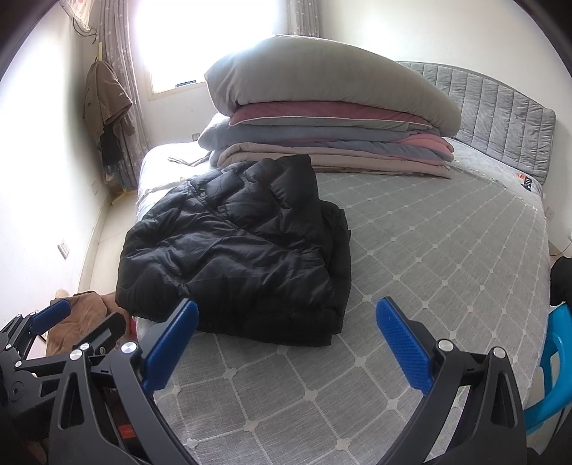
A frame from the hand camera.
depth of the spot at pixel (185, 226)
The spot at pixel (185, 226) sits about 279 millimetres away.

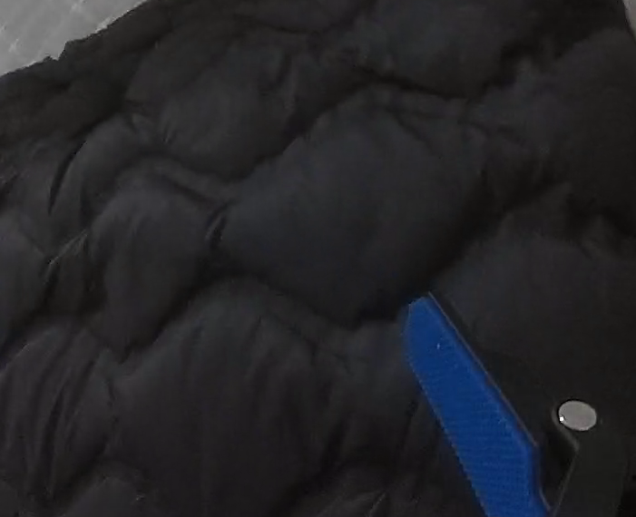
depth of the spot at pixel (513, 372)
The spot at pixel (513, 372) sits about 93 millimetres away.

